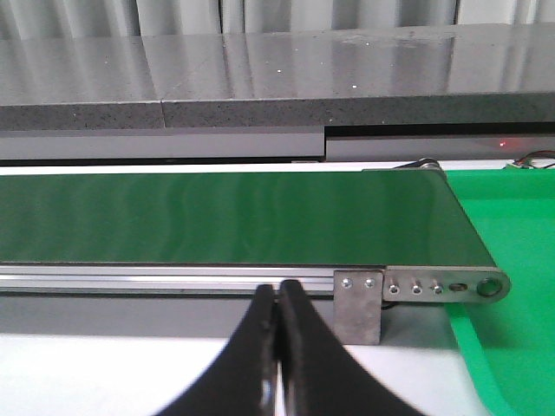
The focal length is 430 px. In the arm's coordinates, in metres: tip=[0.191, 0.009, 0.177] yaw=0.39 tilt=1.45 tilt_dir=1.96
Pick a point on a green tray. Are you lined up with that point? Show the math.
Green tray: pixel (512, 251)
Going straight down, the gripper lands: below the picture
Error right in the picture: about 0.214 m
Error up in the picture: about 0.248 m
Picture right, in the arm's axes = (cos(yaw), sin(yaw)) = (cos(0.39), sin(0.39)) = (0.925, 0.380)
Picture up, in the arm's axes = (-sin(yaw), cos(yaw)) = (-0.380, 0.925)
Move = error right * picture right + error up * picture up = 0.214 * (0.925, 0.380) + 0.248 * (-0.380, 0.925) = (0.104, 0.311) m
Goal = tip + move = (0.191, 0.009) + (0.104, 0.311) = (0.295, 0.320) m
Length of the move = sqrt(0.104^2 + 0.311^2) = 0.328 m
Lined up (within 0.02 m)? 0.328 >= 0.02, so no
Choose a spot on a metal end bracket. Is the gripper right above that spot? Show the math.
Metal end bracket: pixel (416, 290)
Going straight down, the gripper lands: below the picture
Error right in the picture: about 0.088 m
Error up in the picture: about 0.138 m
Picture right, in the arm's axes = (cos(yaw), sin(yaw)) = (cos(0.39), sin(0.39)) = (0.925, 0.380)
Picture up, in the arm's axes = (-sin(yaw), cos(yaw)) = (-0.380, 0.925)
Move = error right * picture right + error up * picture up = 0.088 * (0.925, 0.380) + 0.138 * (-0.380, 0.925) = (0.029, 0.161) m
Goal = tip + move = (0.191, 0.009) + (0.029, 0.161) = (0.220, 0.170) m
Length of the move = sqrt(0.029^2 + 0.161^2) = 0.164 m
Lined up (within 0.02 m)? 0.164 >= 0.02, so no
